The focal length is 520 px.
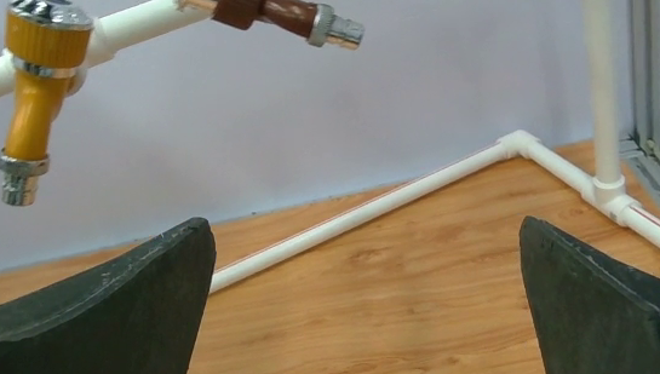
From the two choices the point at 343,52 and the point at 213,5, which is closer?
the point at 213,5

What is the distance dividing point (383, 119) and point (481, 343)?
0.372 m

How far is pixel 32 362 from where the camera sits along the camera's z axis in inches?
2.87

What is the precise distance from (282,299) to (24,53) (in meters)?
0.477

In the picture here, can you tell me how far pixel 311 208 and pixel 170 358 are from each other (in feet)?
2.308

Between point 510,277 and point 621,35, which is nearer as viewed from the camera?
point 510,277

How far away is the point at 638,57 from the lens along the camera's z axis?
2.216 feet

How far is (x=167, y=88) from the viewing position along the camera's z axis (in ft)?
2.572

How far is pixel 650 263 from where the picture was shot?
20.62 inches

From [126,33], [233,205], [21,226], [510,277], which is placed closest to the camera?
[126,33]

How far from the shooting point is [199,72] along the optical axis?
76.4cm

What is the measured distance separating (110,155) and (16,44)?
64.7 cm

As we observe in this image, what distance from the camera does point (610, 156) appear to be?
1.733ft

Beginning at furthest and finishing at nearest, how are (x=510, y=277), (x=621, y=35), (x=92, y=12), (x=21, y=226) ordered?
(x=21, y=226) > (x=92, y=12) > (x=621, y=35) > (x=510, y=277)

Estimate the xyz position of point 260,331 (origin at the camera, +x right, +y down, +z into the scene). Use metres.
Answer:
(-0.081, 0.172, 0.637)

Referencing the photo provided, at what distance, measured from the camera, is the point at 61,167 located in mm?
879

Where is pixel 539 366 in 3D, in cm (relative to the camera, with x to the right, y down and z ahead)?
(19.5, 16.7, 47.6)

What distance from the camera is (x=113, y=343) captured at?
9.5 cm

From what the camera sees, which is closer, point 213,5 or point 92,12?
point 213,5

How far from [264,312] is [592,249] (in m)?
0.586

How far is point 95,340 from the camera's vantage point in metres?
0.088

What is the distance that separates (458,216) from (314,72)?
0.288m

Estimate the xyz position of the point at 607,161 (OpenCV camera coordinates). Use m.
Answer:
(0.297, -0.027, 0.533)
